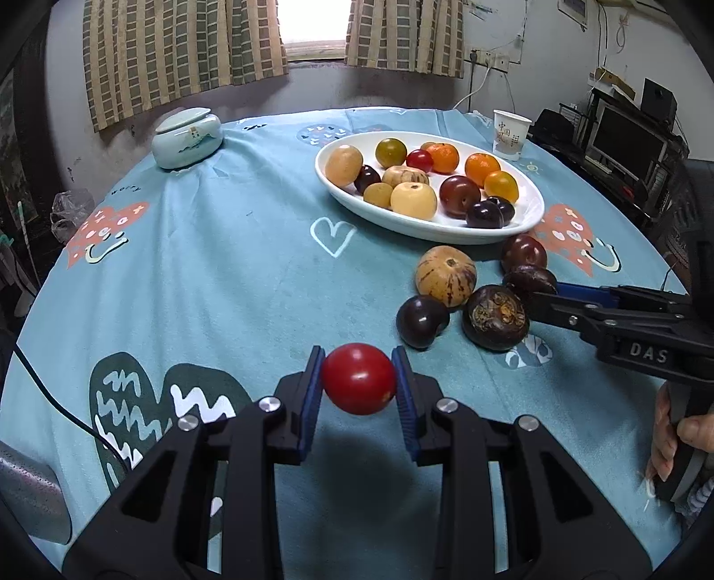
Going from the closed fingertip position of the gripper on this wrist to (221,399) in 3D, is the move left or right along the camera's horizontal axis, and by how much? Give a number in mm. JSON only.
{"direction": "left", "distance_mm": 75}

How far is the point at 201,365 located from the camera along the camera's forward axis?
0.144m

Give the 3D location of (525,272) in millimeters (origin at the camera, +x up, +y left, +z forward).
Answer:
(7, -114, 161)

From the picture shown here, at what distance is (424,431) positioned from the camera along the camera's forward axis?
0.231 ft

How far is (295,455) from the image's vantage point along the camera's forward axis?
0.061 meters

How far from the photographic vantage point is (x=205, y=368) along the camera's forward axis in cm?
14.2

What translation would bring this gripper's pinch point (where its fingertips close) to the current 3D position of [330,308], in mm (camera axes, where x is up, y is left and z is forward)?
(18, 17, 49)

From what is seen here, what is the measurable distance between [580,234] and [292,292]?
0.335 m

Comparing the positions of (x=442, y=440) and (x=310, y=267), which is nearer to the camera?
(x=442, y=440)

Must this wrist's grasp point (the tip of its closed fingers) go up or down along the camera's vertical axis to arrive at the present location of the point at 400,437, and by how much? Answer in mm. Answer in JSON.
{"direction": "down", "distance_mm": 44}

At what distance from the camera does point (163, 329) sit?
0.157 meters

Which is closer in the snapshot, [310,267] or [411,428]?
[411,428]

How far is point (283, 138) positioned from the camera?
412mm

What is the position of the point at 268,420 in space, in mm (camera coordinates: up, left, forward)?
(-39, 25, 68)

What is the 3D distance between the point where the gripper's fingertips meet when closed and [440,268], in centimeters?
7.7

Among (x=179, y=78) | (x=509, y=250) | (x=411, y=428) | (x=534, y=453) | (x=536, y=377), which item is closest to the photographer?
(x=534, y=453)

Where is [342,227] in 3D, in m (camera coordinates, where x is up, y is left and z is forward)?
(0.048, 0.012, 0.236)

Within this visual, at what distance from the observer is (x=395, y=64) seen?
28.50 inches

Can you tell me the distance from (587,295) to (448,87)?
1168 mm

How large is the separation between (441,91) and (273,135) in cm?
90.9

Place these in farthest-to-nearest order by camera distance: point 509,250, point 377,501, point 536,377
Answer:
point 509,250, point 536,377, point 377,501

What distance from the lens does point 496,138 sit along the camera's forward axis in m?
0.398

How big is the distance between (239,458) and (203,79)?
107.9 centimetres

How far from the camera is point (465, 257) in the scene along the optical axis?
172mm

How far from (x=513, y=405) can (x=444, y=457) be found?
0.100m

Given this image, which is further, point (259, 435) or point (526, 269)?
point (526, 269)

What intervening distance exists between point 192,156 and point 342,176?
11.94 inches
